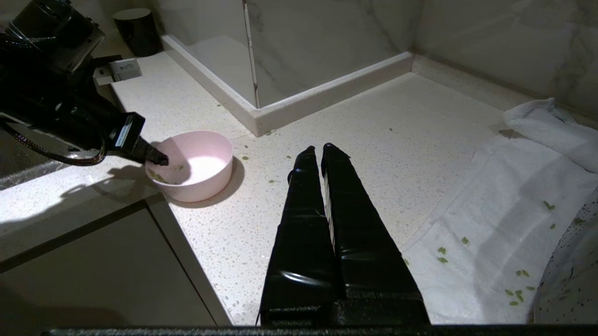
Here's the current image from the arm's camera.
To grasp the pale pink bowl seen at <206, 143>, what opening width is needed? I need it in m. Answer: 0.117
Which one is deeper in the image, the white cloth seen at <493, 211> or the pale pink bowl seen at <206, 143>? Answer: pale pink bowl
